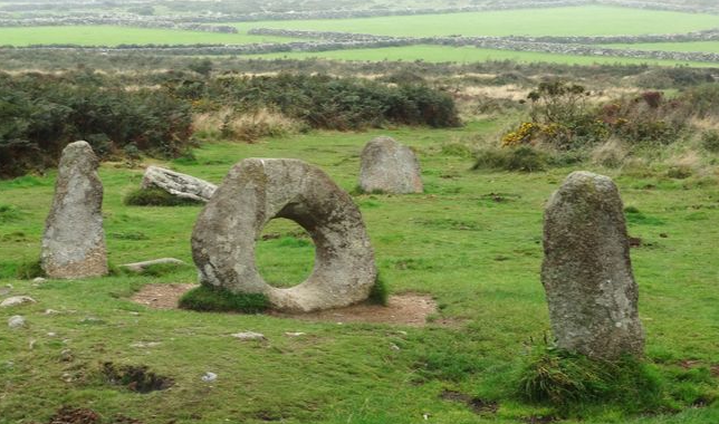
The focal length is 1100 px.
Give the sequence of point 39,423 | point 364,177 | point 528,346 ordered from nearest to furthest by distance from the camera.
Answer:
point 39,423 → point 528,346 → point 364,177

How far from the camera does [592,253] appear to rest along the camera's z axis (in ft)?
39.6

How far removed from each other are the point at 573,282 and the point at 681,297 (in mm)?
5459

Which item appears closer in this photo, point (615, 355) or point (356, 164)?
point (615, 355)

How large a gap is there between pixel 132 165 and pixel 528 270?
17439mm

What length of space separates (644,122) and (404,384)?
28043mm

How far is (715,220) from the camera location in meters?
24.5

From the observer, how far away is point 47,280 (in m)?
16.7

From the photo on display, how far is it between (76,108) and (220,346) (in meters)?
23.9

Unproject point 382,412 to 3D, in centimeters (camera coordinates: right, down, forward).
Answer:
(23, 204, 1123)

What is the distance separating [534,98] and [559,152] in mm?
6681

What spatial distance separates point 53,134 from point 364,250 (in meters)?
19.1

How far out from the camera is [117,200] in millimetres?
27588

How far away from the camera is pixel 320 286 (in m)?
16.1

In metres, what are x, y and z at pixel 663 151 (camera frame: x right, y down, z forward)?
(9.63, -1.93, 34.92)

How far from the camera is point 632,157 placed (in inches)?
1327

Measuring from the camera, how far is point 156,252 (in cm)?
2079

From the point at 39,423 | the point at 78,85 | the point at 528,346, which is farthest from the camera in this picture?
the point at 78,85

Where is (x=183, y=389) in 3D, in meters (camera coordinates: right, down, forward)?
(-1.78, 1.80, 11.17)

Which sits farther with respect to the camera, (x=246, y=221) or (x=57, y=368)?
(x=246, y=221)

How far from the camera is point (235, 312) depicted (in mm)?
14881

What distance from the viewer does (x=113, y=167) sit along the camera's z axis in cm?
3277

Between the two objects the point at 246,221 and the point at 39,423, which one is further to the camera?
the point at 246,221
